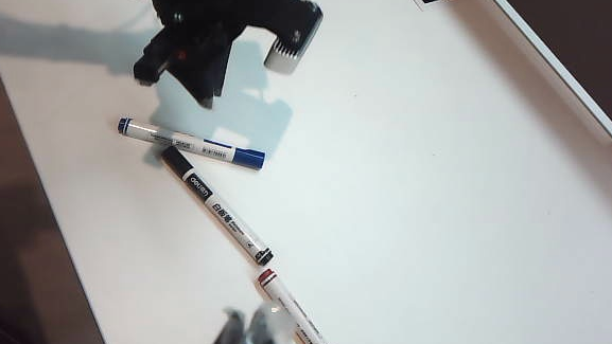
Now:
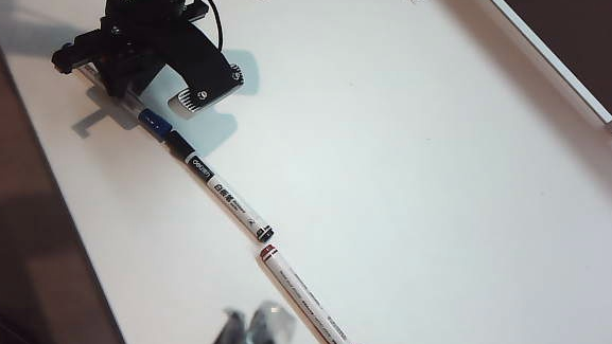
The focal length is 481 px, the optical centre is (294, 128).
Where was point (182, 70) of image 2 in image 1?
moved
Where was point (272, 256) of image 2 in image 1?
[270, 281]
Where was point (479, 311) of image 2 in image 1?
[483, 339]
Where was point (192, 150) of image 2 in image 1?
[190, 167]
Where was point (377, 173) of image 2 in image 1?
[380, 191]
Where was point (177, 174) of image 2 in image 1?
[175, 192]
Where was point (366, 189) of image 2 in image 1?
[369, 209]
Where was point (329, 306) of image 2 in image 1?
[328, 336]
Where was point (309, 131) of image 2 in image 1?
[311, 146]
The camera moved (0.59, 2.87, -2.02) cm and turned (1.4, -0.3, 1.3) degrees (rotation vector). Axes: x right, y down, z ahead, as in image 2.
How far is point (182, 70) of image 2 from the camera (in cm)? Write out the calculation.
In image 1: it moved, so can't triangulate
Depth ≈ 40.0 cm
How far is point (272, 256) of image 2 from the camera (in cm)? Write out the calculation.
In image 1: (270, 281)
Lens distortion: small
With the camera's turn undone = (270, 281) rotated by (-1.4, 0.3, -1.3) degrees = (276, 294)
Disparity in y = 294 - 256 = 38 px
Pixels from centre = 294 - 128 = 166 px
Depth = (focal length * move down - pixels from centre * move ahead) / disparity = (481 * 2.87 - 166 * (-2.02)) / 38 = (1380.47 - (-335.32)) / 38 = 1715.79 / 38 = 45.2 cm
